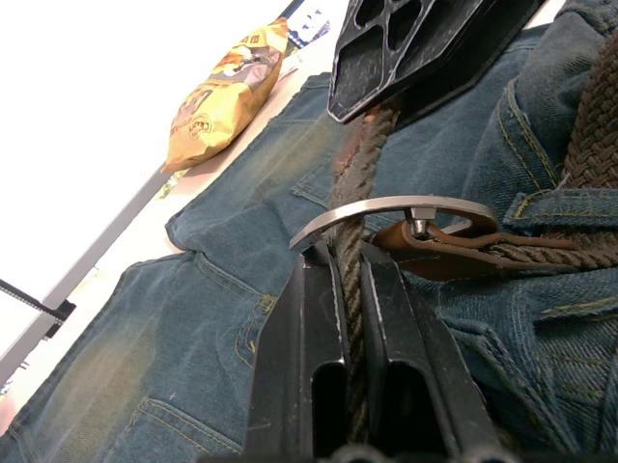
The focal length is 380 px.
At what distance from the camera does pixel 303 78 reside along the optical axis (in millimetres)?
546

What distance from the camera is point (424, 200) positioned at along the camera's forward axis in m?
0.080

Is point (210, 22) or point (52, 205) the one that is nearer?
point (52, 205)

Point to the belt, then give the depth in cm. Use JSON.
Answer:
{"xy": [588, 126], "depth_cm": 12.4}

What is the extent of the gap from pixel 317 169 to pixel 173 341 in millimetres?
166

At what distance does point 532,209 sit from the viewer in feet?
0.397

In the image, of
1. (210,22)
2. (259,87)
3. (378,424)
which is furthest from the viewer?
(210,22)

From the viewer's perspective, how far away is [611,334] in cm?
8.5

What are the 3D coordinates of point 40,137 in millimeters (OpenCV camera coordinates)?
(-440, -152, 615)

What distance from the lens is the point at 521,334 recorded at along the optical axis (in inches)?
3.56

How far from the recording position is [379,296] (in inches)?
2.73

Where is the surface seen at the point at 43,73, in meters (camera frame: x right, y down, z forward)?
(-0.443, -0.261, 0.627)

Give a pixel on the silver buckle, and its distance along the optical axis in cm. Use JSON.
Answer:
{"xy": [385, 208], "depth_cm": 7.8}

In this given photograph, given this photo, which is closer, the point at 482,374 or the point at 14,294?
the point at 482,374

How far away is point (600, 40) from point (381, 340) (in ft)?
0.504

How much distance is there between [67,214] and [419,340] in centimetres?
70.5

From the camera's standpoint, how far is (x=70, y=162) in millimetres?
637

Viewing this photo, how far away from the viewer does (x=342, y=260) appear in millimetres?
81

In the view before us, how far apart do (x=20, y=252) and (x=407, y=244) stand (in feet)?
2.256
